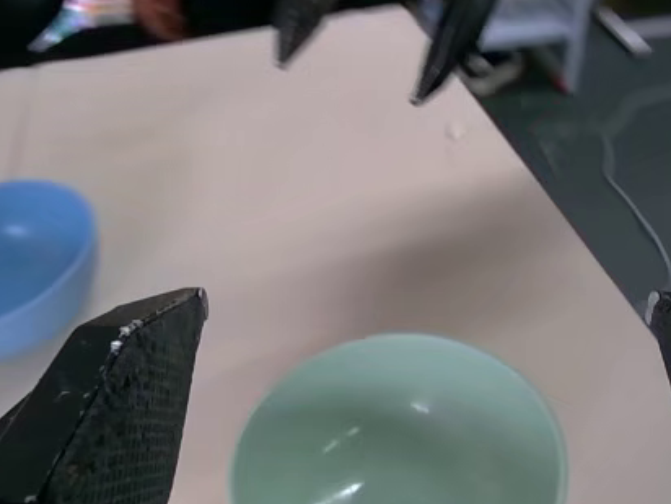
<question>Estimate the camera's range to the surface at column 306, row 421. Measure in m. Format: JSON</question>
<answer>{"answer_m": 0.291}</answer>
<question>What depth does the camera see the surface at column 163, row 433 at? Measure in m. Format: JSON</question>
<answer>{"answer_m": 0.082}</answer>
<question>Which of the surface at column 518, row 426 or the surface at column 530, row 253 is the shorter distance from the camera? Format: JSON</question>
<answer>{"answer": "surface at column 518, row 426"}</answer>
<question>How far is the surface at column 518, row 426 to the surface at column 183, row 322? Measure in m. Format: JSON</question>
<answer>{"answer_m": 0.209}</answer>
<question>Camera-wise, the surface at column 48, row 434 or the surface at column 577, row 304, which is closer? Format: JSON</question>
<answer>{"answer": "surface at column 48, row 434"}</answer>
<question>What's the length of the vector from the surface at column 577, row 304 to the surface at column 530, row 253? Measure in m. Format: JSON</question>
<answer>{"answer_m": 0.049}</answer>
<question>In this picture, how far from the camera is the surface at column 183, row 322? Measure in m. Format: JSON</question>
<answer>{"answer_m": 0.092}</answer>
